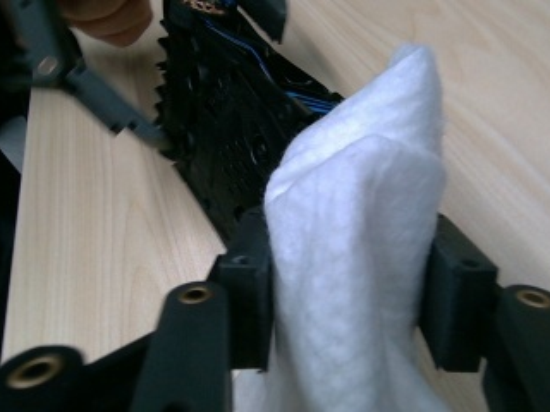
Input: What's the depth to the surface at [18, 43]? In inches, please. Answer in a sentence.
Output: The surface at [18, 43] is at a depth of 5.9 inches.
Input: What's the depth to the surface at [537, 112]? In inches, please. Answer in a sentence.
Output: The surface at [537, 112] is at a depth of 5.6 inches.
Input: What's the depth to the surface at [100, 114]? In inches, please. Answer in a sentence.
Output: The surface at [100, 114] is at a depth of 5.7 inches.
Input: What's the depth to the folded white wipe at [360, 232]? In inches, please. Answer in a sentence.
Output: The folded white wipe at [360, 232] is at a depth of 2.7 inches.
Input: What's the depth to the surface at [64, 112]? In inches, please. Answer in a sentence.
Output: The surface at [64, 112] is at a depth of 10.4 inches.
